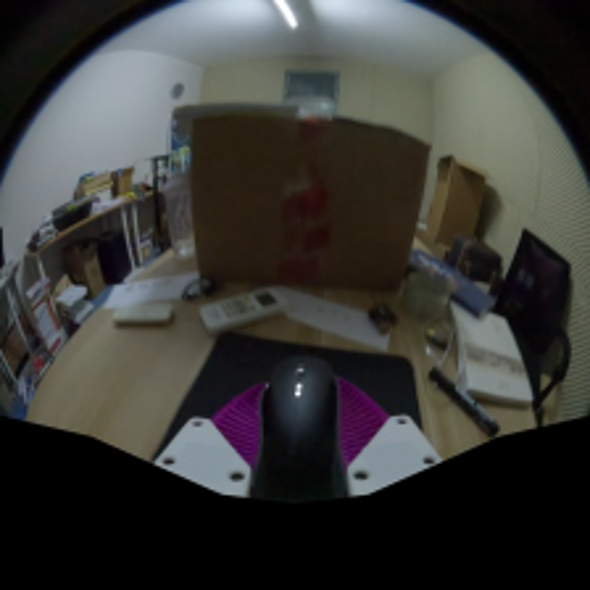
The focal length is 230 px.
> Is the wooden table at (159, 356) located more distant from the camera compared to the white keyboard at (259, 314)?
No.
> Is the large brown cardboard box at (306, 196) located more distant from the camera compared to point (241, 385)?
Yes.
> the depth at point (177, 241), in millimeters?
487 millimeters.
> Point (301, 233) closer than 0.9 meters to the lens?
Yes.
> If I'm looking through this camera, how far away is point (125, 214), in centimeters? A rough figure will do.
166 centimeters.
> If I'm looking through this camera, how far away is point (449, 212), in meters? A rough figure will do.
1.59 meters.
